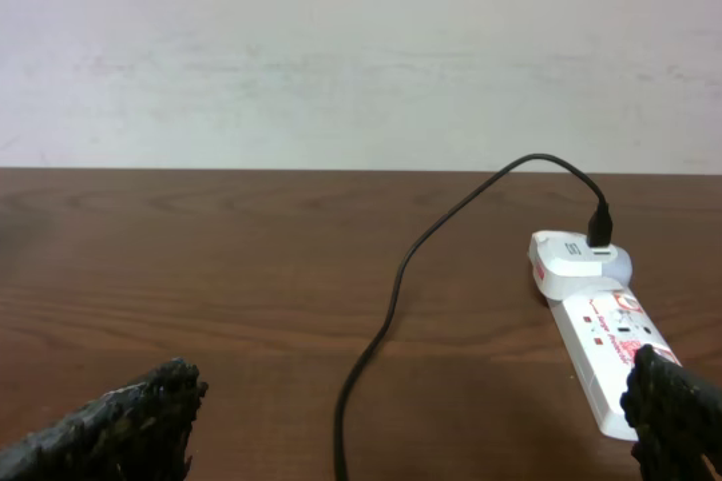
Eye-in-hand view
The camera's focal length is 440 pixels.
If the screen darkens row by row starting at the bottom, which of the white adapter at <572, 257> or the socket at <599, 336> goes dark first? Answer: the socket
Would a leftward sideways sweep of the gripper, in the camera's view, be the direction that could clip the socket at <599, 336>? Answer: no
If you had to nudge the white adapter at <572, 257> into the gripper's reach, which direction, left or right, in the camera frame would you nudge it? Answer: left
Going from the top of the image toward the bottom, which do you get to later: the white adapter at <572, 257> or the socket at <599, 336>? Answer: the socket
